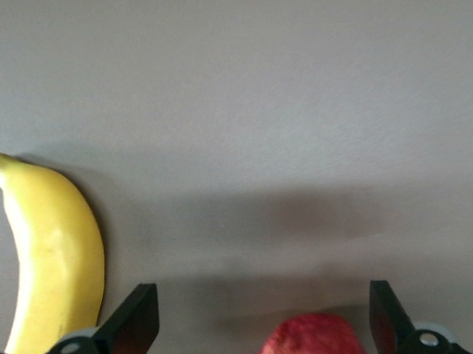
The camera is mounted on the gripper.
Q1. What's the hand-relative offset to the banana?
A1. 121 mm to the left / 11 mm up / 40 mm forward.

